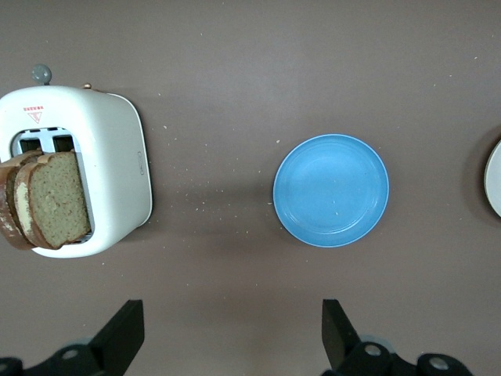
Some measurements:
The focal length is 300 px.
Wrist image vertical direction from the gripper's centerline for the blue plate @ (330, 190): Up.
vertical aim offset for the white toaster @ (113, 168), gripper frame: Up 7.2 cm.
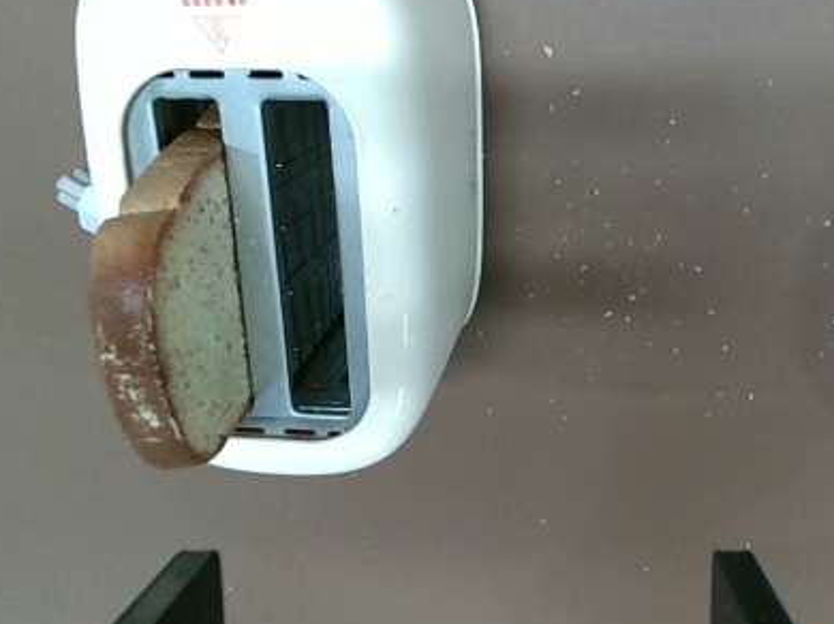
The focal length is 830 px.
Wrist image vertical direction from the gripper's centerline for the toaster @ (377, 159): Up.
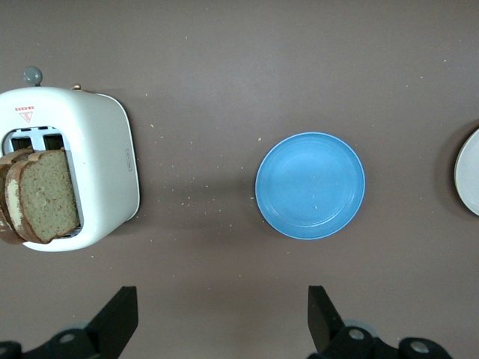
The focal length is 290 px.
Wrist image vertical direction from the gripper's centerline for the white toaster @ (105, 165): Up.
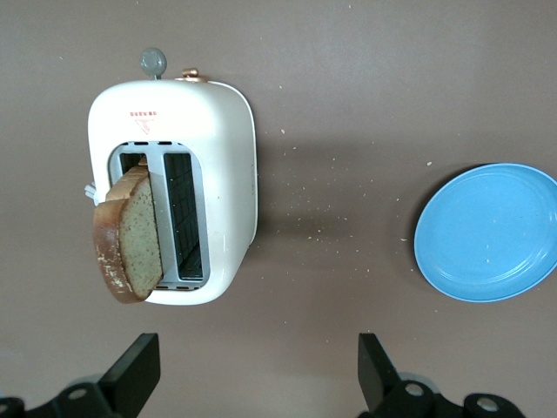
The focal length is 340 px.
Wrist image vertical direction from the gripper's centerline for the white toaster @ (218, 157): Up.
